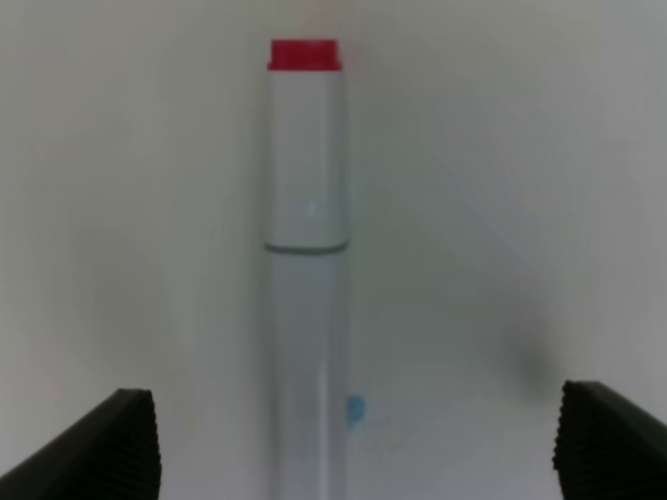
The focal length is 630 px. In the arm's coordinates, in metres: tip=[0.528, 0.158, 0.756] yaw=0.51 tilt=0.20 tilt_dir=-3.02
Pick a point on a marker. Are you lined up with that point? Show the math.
Marker: at (306, 260)
Going straight down, the gripper lands at: (366, 372)
Offset right in the picture ≈ -0.011 m
Offset up in the picture ≈ 0.027 m
Picture right, in the arm's axes = (cos(yaw), sin(yaw)) = (cos(0.51), sin(0.51)) = (0.873, 0.488)
Picture up, in the arm's axes = (-sin(yaw), cos(yaw)) = (-0.488, 0.873)
Move = offset right · picture right + offset up · picture up = -0.011 · (0.873, 0.488) + 0.027 · (-0.488, 0.873) = (-0.023, 0.018) m
Goal = tip + move = (0.528, 0.158) + (-0.023, 0.018) = (0.505, 0.176) m
Length of the move = √((-0.023)² + 0.018²) = 0.029 m
Lined up (within 0.02 m)? 0.029 ≥ 0.02, so no
